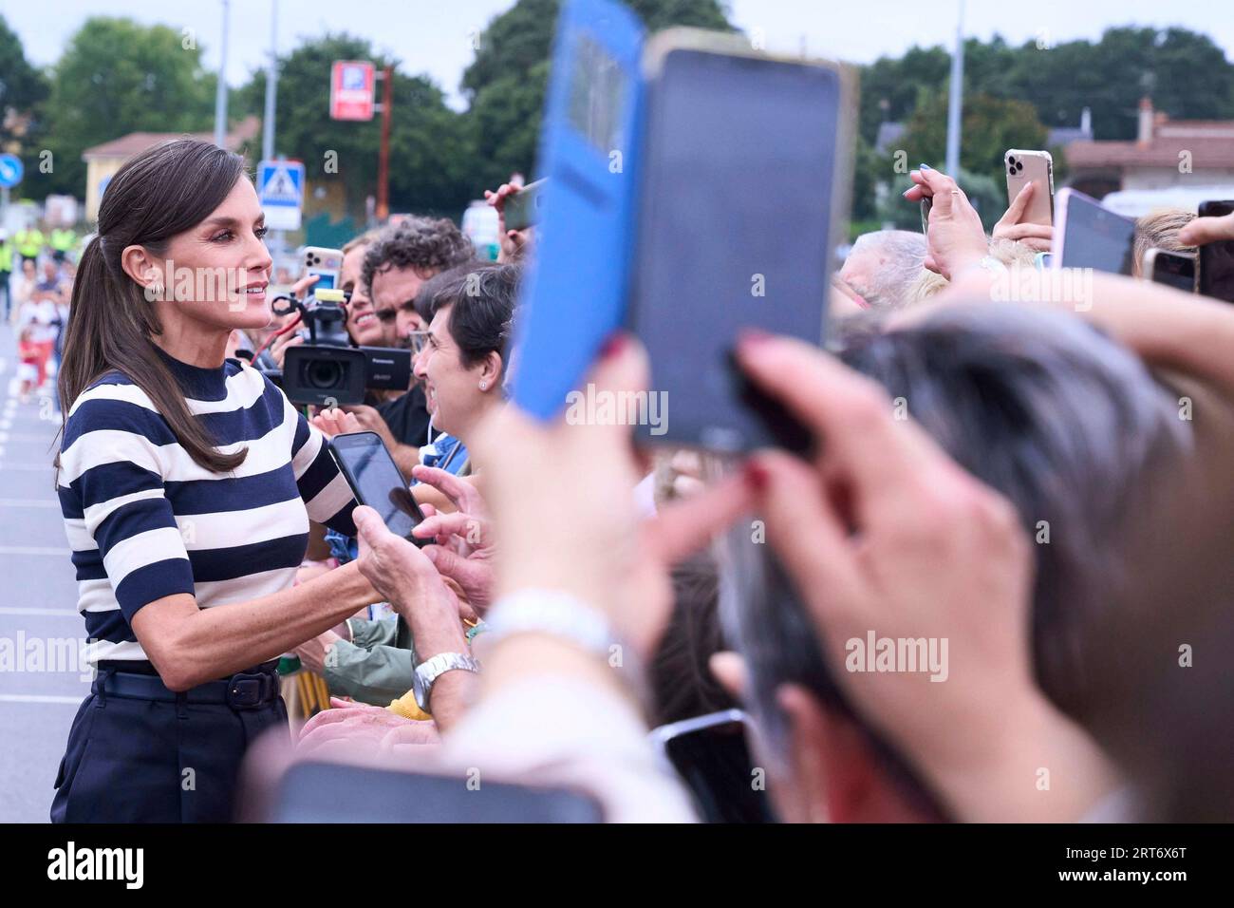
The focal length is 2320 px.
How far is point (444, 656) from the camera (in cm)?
280.2
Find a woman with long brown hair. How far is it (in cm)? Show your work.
Location: (185, 494)
Edges: (180, 821), (185, 139)
Span in the image = sqrt((185 - 180)**2 + (821 - 139)**2) = 682 px
True span ~ 92.9 cm
Distance from the camera = focal length * true span / span in the image = 2320 * 92.9 / 682 = 316.0 cm
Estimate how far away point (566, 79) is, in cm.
173.7
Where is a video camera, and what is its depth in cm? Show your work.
Location: (336, 356)
Edges: (274, 312), (405, 389)
Span in the image = sqrt((405 - 274)**2 + (389 - 312)**2) = 152 px
True span ~ 28.7 cm
Distance from the camera = focal length * true span / span in the image = 2320 * 28.7 / 152 = 438.1 cm
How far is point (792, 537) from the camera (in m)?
1.760
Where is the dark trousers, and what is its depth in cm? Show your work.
Location: (156, 759)
Edges: (57, 779), (287, 727)
Span in the image = sqrt((287 - 57)**2 + (779 - 727)**2) = 236 px
True span ~ 31.8 cm
Distance from the camera = focal length * true span / span in the image = 2320 * 31.8 / 236 = 312.6 cm
